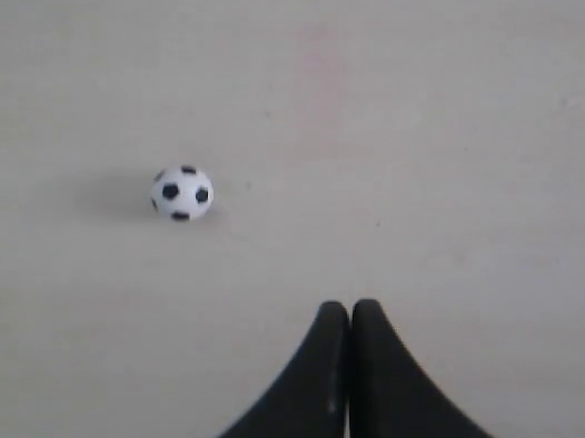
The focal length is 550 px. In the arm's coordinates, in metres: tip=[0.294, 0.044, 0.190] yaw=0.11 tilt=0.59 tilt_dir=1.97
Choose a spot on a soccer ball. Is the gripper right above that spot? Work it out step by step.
Soccer ball: pixel (181, 191)
Where the gripper would land: (411, 320)
Offset right in the image ~ -0.128 m
Offset up in the image ~ 0.070 m
Image right, in the arm's axes = (cos(yaw), sin(yaw)) = (cos(0.11), sin(0.11)) = (0.994, 0.110)
Image up, in the arm's axes = (-sin(yaw), cos(yaw)) = (-0.110, 0.994)
Move = offset right * image right + offset up * image up = -0.128 * (0.994, 0.110) + 0.070 * (-0.110, 0.994) = (-0.135, 0.056) m
New position = tip + move = (0.294, 0.044) + (-0.135, 0.056) = (0.159, 0.100) m
Distance to move = sqrt((-0.135)**2 + 0.056**2) = 0.146 m
Lined up (within 0.02 m)? 0.146 >= 0.02, so no
